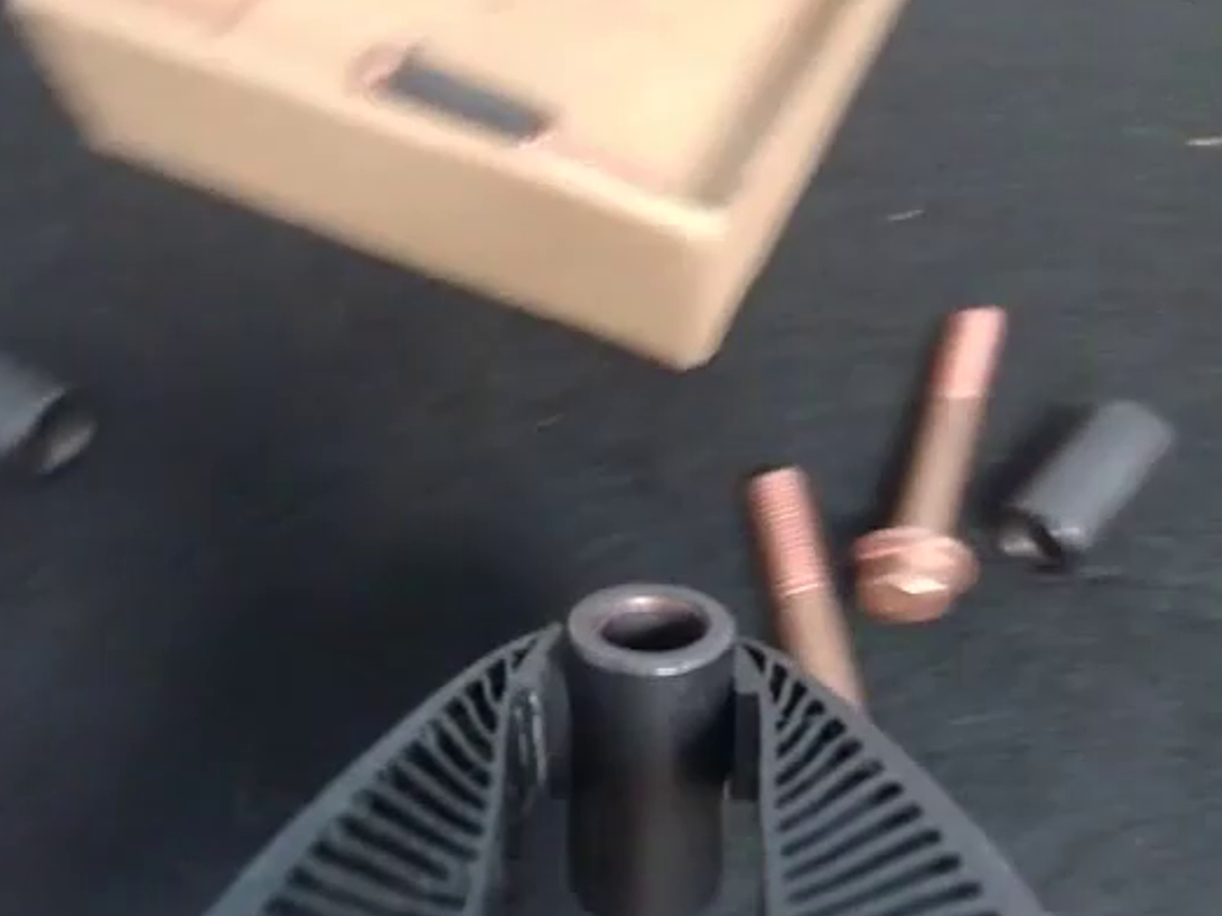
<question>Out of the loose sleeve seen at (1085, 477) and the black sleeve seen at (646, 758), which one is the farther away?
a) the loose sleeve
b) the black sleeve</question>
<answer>a</answer>
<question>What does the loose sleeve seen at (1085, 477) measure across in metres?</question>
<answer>0.02 m</answer>
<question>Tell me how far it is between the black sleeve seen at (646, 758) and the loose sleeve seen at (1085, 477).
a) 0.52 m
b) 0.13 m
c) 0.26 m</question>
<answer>b</answer>
